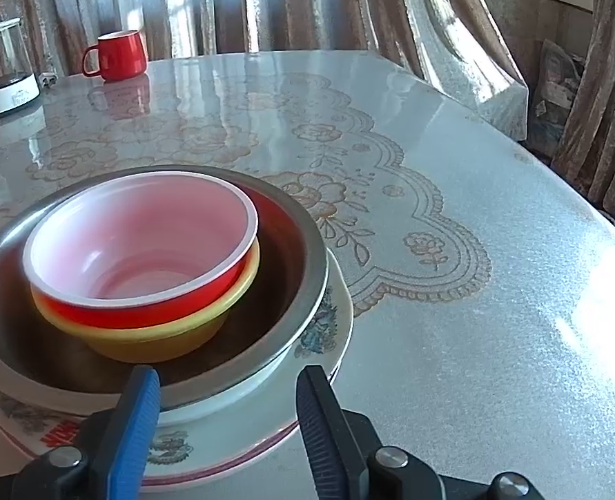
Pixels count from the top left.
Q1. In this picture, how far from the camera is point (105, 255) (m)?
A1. 0.219 m.

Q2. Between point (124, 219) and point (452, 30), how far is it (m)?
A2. 1.922 m.

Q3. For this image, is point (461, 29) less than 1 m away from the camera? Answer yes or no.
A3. No.

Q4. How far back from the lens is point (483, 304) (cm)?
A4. 27.3 cm.

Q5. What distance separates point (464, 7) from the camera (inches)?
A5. 65.5 in.

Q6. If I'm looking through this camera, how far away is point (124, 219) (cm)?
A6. 22.6 cm.

